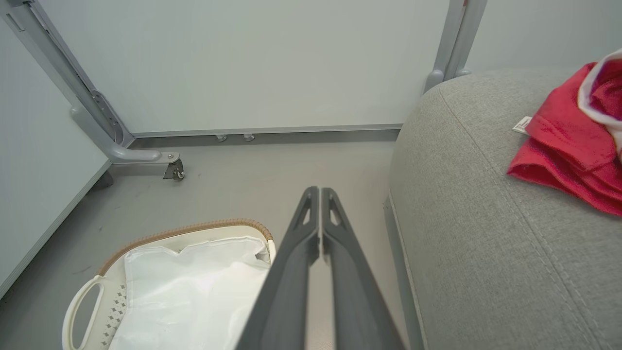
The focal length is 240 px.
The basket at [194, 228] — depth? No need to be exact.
approx. 42 cm
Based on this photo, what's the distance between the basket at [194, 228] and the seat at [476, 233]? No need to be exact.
approx. 42 cm
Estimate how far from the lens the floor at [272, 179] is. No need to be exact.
approx. 70 cm
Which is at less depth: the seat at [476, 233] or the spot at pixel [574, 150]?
the spot at pixel [574, 150]
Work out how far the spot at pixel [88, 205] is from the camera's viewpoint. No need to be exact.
approx. 69 cm
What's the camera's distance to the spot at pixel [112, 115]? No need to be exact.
approx. 73 cm
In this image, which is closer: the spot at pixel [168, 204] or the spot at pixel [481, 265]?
the spot at pixel [481, 265]
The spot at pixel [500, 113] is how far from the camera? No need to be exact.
approx. 27 cm
